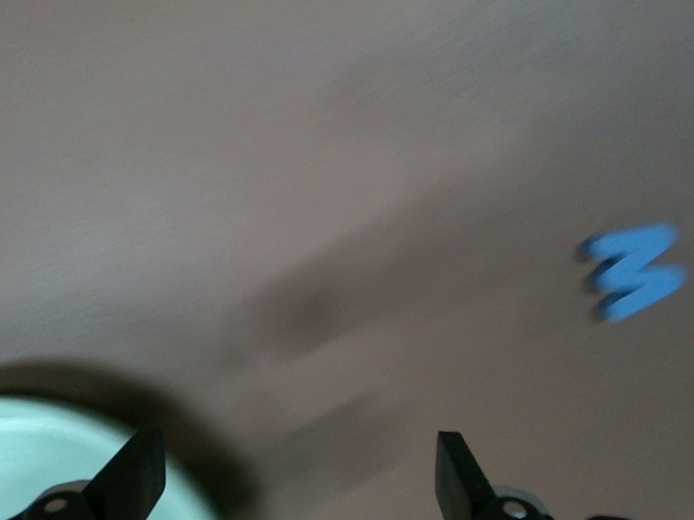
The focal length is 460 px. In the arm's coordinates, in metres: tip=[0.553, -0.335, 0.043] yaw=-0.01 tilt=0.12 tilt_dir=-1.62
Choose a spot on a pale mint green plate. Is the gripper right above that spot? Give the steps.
Pale mint green plate: pixel (13, 448)
Going straight down, the gripper lands at: (309, 390)
Offset right in the picture ≈ -0.141 m
Offset up in the picture ≈ -0.025 m
Picture right, in the arm's axes = (cos(yaw), sin(yaw)) = (cos(-0.01), sin(-0.01)) = (1.000, -0.010)
Picture up, in the arm's axes = (-sin(yaw), cos(yaw)) = (0.010, 1.000)
Move = offset right · picture right + offset up · picture up = -0.141 · (1.000, -0.010) + (-0.025) · (0.010, 1.000) = (-0.141, -0.024) m
Target = tip + move = (0.553, -0.335) + (-0.141, -0.024) = (0.412, -0.359) m
Distance to move = √((-0.141)² + (-0.024)²) = 0.143 m
Lined up (within 0.02 m)? 0.143 ≥ 0.02, so no
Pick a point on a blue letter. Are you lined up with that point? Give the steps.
Blue letter: pixel (635, 286)
Going straight down, the gripper lands at: (309, 390)
Offset right in the picture ≈ 0.144 m
Offset up in the picture ≈ 0.047 m
Picture right, in the arm's axes = (cos(yaw), sin(yaw)) = (cos(-0.01), sin(-0.01)) = (1.000, -0.010)
Picture up, in the arm's axes = (-sin(yaw), cos(yaw)) = (0.010, 1.000)
Move = offset right · picture right + offset up · picture up = 0.144 · (1.000, -0.010) + 0.047 · (0.010, 1.000) = (0.144, 0.046) m
Target = tip + move = (0.553, -0.335) + (0.144, 0.046) = (0.697, -0.289) m
Distance to move = √(0.144² + 0.046²) = 0.151 m
Lined up (within 0.02 m)? 0.151 ≥ 0.02, so no
